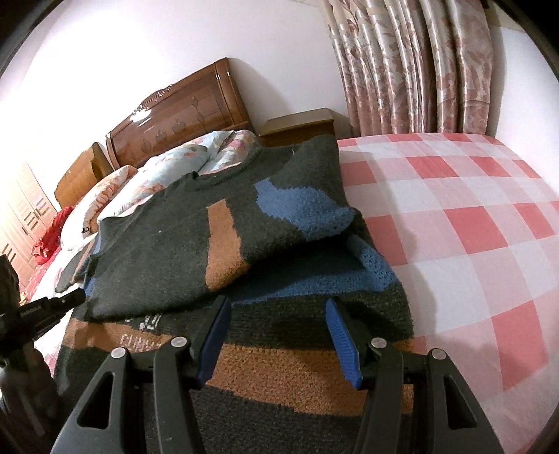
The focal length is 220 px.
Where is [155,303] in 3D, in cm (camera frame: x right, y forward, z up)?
(-10.6, 15.7, -5.2)

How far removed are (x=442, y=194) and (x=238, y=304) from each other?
0.686ft

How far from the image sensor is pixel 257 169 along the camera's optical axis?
0.28 m

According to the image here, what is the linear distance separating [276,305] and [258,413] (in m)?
0.07

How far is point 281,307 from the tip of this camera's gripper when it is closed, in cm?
0.6

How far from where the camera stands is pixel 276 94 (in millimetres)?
1279

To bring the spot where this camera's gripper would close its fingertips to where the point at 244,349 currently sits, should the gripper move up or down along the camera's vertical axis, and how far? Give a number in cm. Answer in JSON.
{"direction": "down", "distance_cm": 3.0}

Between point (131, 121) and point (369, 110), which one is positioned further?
point (131, 121)

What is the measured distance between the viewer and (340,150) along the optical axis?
27.3 centimetres

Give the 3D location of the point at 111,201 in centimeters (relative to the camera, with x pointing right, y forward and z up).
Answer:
(-90.4, 88.2, 22.5)

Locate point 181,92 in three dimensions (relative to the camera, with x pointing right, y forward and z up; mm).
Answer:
(-742, 1199, 1146)

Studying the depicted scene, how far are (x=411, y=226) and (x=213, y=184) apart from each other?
25.8 cm

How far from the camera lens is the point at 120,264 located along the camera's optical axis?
0.739 ft

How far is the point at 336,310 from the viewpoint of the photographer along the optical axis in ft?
0.33

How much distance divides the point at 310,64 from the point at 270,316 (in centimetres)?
158.0

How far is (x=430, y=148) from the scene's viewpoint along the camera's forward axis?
0.22m

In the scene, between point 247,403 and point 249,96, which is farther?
point 249,96

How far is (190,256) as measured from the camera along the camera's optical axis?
18.3 cm

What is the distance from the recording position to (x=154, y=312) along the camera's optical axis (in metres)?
0.16

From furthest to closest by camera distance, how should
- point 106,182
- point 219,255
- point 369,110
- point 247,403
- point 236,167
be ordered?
point 106,182
point 369,110
point 236,167
point 219,255
point 247,403

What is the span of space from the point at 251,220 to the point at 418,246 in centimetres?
13.7

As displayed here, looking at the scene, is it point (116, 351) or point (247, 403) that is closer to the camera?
point (116, 351)

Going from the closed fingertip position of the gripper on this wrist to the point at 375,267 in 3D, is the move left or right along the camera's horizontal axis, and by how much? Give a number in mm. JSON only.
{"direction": "right", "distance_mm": 60}

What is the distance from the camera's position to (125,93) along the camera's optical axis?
45.82 inches

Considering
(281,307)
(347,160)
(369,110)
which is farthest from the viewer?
(369,110)

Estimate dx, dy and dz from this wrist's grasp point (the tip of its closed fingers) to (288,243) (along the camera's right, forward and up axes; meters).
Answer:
(0.005, 0.014, 0.037)

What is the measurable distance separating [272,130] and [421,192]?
1.25m
